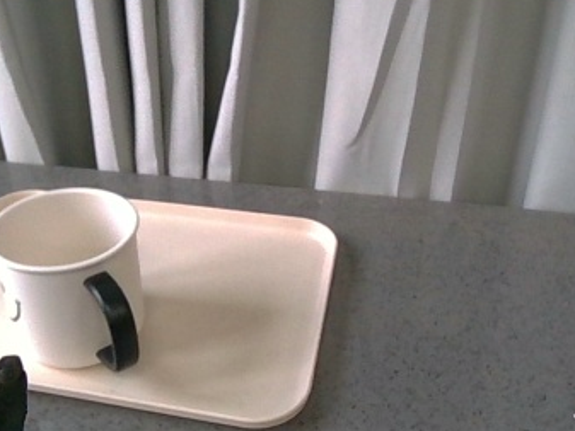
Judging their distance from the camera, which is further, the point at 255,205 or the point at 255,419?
the point at 255,205

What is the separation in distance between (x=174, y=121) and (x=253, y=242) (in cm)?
15.2

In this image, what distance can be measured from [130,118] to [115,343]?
0.32 metres

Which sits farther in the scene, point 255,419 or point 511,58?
point 511,58

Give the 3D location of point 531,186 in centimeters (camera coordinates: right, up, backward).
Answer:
(22.0, 2.6, -62.5)

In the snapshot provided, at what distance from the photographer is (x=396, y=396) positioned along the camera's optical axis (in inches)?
16.83

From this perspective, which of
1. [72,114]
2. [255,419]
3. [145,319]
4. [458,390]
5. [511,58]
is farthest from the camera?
[72,114]

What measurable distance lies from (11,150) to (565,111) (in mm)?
532

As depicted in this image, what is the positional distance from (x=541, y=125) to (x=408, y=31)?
5.95 inches

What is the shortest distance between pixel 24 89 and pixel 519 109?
45.9cm

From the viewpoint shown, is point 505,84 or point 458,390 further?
point 505,84

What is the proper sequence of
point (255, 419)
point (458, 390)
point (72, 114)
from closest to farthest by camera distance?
point (255, 419) → point (458, 390) → point (72, 114)

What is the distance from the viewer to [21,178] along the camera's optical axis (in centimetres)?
66.7

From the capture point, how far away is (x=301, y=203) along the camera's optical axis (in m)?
0.64

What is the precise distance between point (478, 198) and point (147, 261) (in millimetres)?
316

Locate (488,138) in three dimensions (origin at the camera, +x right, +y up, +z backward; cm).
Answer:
(17.9, 6.8, -61.6)

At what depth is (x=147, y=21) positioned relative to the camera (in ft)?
1.90

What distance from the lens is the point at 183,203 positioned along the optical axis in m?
0.63

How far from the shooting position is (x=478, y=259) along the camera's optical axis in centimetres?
56.2

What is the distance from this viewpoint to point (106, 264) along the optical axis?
1.300 ft

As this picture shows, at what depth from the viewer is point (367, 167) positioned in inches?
24.66

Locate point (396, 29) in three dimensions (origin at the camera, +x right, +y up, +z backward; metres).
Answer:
(0.084, 0.144, -0.534)

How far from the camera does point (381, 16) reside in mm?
527
